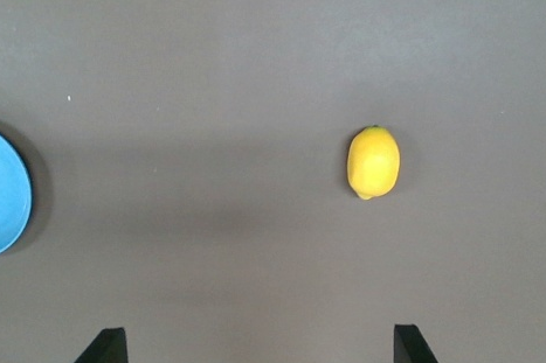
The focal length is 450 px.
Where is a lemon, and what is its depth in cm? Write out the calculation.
Position in the image: (374, 151)
Endpoints: (373, 126), (373, 196)
Apparent span = 196 - 126 = 70 px
Actual span ≈ 8.5 cm
Depth = focal length * actual span / apparent span = 450 * 8.5 / 70 = 54.6 cm
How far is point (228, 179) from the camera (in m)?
0.603
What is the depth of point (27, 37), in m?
0.575
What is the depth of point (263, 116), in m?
0.584
